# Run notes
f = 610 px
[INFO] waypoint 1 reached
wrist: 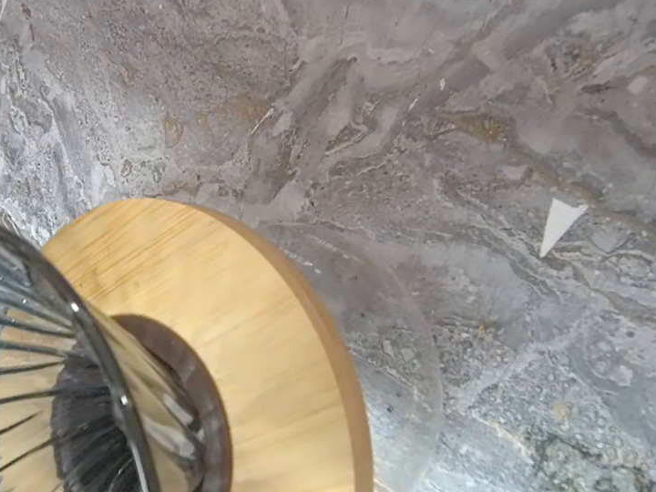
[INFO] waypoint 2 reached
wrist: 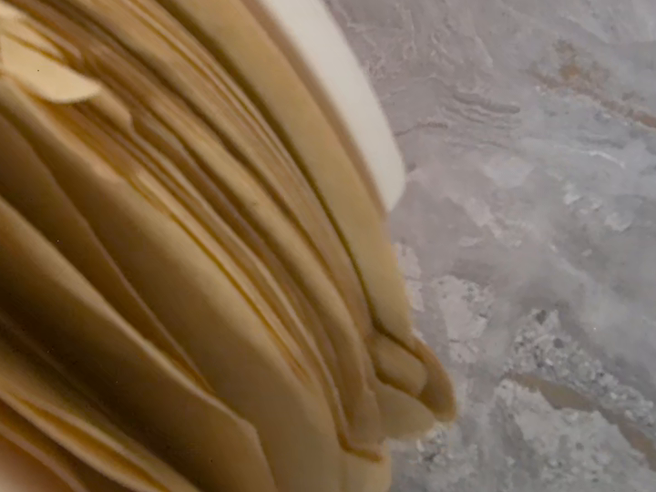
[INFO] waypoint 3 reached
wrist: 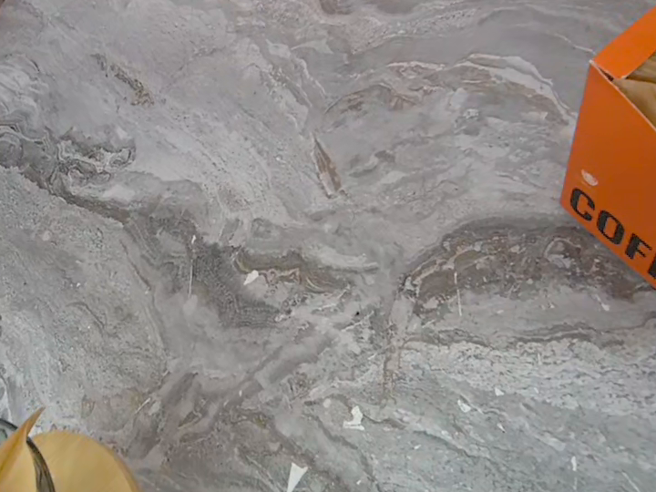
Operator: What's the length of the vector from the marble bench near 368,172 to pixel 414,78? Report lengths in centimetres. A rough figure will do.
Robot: 8 centimetres.
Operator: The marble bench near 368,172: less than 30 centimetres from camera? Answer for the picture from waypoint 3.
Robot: No.
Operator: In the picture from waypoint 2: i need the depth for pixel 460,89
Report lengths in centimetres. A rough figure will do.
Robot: 18 centimetres.
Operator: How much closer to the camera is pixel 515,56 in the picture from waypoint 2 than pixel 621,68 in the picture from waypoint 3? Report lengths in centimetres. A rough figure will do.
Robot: 12 centimetres.
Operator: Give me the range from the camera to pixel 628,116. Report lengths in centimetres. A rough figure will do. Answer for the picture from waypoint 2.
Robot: 19 centimetres.
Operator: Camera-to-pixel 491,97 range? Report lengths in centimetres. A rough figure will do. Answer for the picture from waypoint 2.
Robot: 18 centimetres.
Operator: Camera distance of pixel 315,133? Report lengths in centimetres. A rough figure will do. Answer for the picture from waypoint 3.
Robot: 49 centimetres.
